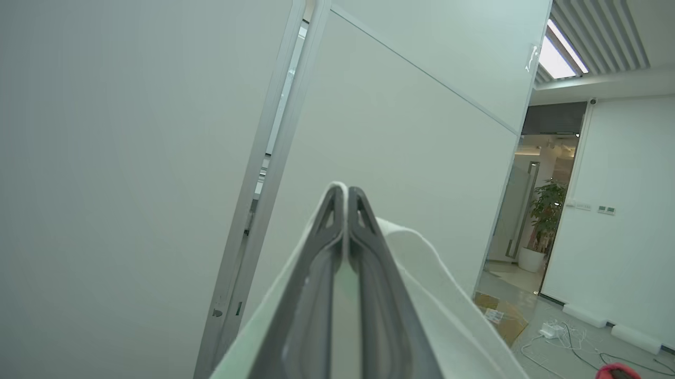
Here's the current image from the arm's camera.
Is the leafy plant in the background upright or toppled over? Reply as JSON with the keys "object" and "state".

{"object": "plant", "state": "upright"}

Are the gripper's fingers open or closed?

Closed, tips together

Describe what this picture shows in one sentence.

A grey two-fingered gripper with white material around it points toward large pale panels with a metal-framed gap between them, while on the right cables lie on the floor of a room with a doorway and a green plant beyond.

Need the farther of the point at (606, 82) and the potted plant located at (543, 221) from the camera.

potted plant located at (543, 221)

